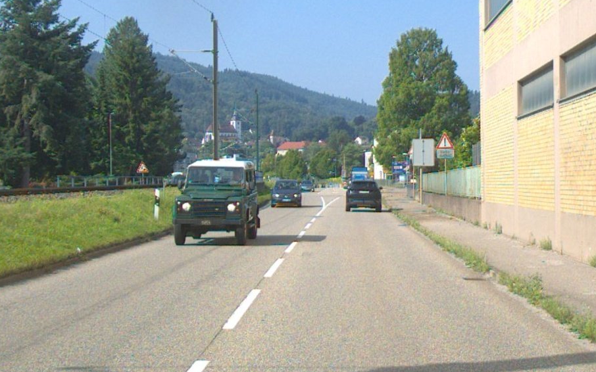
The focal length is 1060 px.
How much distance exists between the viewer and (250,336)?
34.5ft

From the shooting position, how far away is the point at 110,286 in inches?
621

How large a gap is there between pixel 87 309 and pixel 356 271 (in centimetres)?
620

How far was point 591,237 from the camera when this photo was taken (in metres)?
18.4

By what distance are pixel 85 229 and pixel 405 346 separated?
49.9ft

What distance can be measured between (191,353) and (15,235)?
35.5ft

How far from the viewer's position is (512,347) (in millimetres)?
9896

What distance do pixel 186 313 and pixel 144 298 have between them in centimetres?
175

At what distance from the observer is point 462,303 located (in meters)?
13.5

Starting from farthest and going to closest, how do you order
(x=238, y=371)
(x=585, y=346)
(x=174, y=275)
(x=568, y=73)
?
(x=568, y=73), (x=174, y=275), (x=585, y=346), (x=238, y=371)

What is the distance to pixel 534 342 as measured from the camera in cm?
1009

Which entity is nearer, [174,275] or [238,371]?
[238,371]

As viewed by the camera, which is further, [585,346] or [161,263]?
[161,263]

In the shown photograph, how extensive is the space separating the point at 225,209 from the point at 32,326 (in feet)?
49.2

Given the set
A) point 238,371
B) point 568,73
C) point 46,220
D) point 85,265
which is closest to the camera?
point 238,371

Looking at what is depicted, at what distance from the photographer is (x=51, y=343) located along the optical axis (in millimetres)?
10240

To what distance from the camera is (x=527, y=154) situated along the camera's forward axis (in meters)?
24.9

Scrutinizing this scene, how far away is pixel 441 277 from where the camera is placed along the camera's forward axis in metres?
17.1

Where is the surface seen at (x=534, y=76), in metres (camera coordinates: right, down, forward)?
(5.50, -2.43, 24.42)

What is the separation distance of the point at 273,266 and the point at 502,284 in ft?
15.0

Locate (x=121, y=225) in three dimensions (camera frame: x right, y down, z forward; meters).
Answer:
(-4.42, 0.95, 27.02)

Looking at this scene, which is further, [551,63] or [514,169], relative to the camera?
[514,169]

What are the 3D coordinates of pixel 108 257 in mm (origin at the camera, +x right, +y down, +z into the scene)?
(-3731, 1358, 21283)
